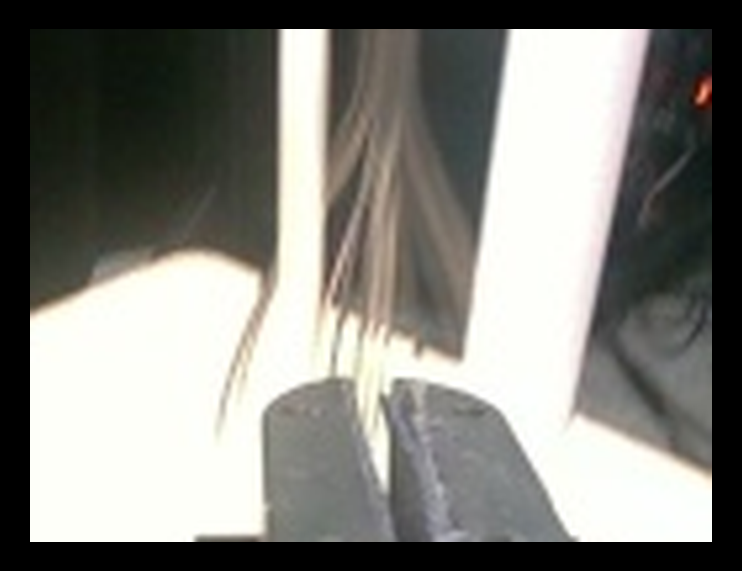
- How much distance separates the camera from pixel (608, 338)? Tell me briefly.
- Somewhere near 1.91 m.
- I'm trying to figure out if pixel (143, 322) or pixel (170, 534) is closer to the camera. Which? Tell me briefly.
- Looks like pixel (170, 534).
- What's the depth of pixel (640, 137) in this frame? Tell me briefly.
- Estimated at 1.98 m.
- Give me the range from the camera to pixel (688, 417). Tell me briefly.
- The depth is 1.71 m.
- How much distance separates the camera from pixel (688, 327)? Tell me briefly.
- 1.95 m.
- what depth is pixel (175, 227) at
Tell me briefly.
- Roughly 1.80 m.
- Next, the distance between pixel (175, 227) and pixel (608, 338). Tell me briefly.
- Roughly 0.72 m.
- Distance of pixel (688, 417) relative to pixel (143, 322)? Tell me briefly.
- It's about 1.23 m.
